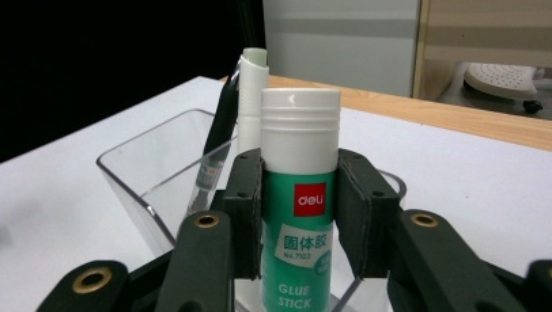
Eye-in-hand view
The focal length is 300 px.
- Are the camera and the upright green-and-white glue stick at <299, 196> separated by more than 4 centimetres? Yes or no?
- yes
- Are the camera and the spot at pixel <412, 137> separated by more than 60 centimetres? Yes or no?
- no
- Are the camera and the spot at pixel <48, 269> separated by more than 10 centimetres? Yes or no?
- yes
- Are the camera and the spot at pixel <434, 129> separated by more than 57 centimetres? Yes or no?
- no
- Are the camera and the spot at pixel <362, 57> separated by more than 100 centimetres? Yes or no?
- yes
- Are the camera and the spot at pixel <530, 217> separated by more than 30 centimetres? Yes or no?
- no
